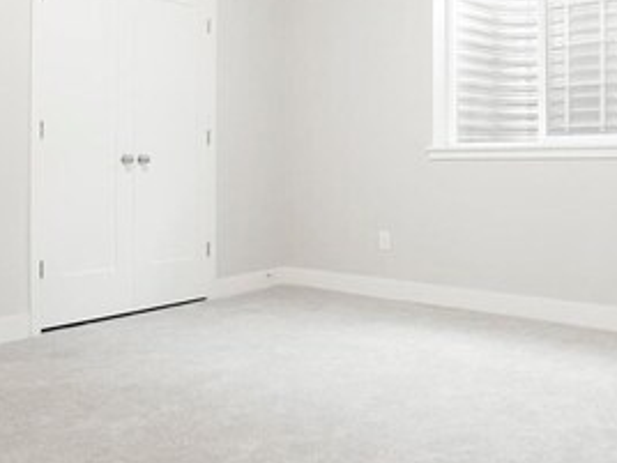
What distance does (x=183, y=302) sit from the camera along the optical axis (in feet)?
16.2

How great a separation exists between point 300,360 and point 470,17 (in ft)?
8.83

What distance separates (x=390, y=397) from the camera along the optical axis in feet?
9.76

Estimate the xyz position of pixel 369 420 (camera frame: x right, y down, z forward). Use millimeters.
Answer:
(206, 644, 2696)

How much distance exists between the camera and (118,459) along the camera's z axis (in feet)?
7.56

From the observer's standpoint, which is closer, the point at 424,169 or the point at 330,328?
the point at 330,328

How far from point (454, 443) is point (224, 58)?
3418 millimetres

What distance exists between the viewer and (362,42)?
5295 mm

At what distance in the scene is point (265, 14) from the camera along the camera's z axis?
550 centimetres

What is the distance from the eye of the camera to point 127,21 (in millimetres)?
4495

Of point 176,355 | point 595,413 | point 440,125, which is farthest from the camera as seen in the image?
point 440,125

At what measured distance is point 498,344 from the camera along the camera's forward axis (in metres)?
3.88

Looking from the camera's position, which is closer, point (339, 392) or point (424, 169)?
point (339, 392)

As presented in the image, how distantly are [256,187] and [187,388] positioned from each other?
8.51 feet

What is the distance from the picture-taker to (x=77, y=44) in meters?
4.22

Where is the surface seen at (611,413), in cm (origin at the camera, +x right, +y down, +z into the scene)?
(107, 64, 281)

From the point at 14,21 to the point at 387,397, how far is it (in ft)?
8.66

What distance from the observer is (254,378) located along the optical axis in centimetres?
321

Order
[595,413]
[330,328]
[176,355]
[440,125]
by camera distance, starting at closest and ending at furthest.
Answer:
1. [595,413]
2. [176,355]
3. [330,328]
4. [440,125]

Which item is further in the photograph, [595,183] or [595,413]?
[595,183]

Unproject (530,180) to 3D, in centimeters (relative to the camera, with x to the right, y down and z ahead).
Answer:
(129, -30, 456)

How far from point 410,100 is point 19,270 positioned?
264cm

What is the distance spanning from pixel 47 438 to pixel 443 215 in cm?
308
